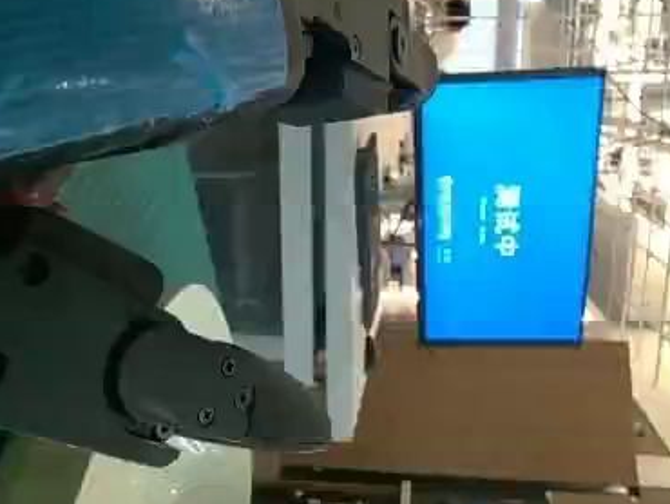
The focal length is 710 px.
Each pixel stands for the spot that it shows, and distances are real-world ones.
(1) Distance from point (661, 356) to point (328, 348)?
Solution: roughly 373.7 centimetres
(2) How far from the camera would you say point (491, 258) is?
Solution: roughly 143.9 centimetres
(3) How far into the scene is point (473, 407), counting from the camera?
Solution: roughly 313.9 centimetres
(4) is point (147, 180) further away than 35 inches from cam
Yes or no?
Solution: no
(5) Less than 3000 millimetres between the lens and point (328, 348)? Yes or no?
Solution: yes
